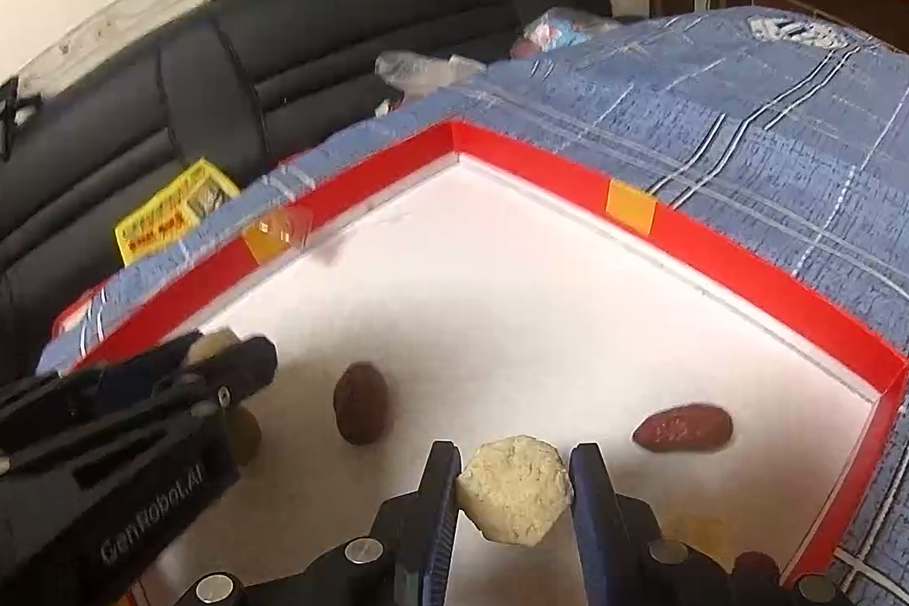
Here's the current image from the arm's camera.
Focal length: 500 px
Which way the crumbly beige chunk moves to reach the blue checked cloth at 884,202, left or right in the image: right.
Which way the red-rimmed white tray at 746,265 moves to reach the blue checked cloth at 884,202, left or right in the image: right.
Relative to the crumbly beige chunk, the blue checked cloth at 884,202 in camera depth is farther.
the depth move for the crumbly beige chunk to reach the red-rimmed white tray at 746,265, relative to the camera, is farther
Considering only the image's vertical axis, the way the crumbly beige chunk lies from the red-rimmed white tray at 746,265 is down.
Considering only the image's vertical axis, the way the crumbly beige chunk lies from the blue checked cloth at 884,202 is down.
